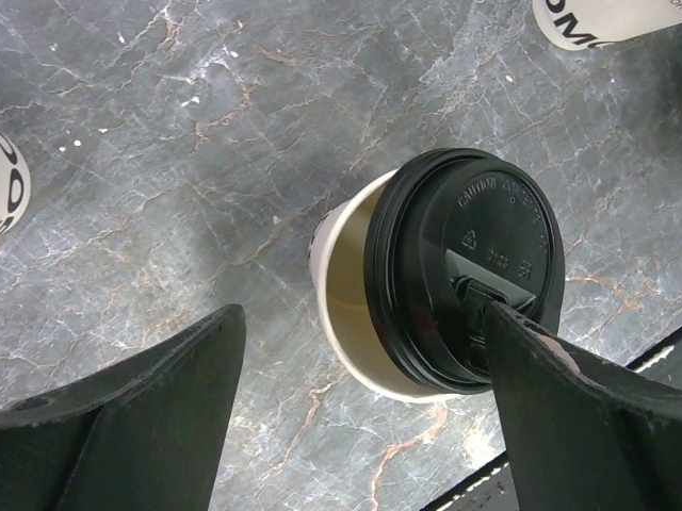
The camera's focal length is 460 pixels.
[request] What's the depth of pixel 248,109 in this frame, in cm? Answer in JSON.
[reply] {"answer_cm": 25.0}
[request] What's the depth of pixel 263,278 in this frame, in cm? Answer in JSON.
[reply] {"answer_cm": 26.1}
[request] What's the depth of pixel 306,372 in this frame, in cm? Answer in JSON.
[reply] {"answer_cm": 27.3}
[request] What's the depth of pixel 140,408 in this frame, in cm? Answer in JSON.
[reply] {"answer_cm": 8.2}
[request] What's the depth of pixel 359,217 in this frame, in cm? Answer in JSON.
[reply] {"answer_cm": 15.5}
[request] What's the depth of pixel 313,56 in this frame, in cm? Answer in JSON.
[reply] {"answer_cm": 25.4}
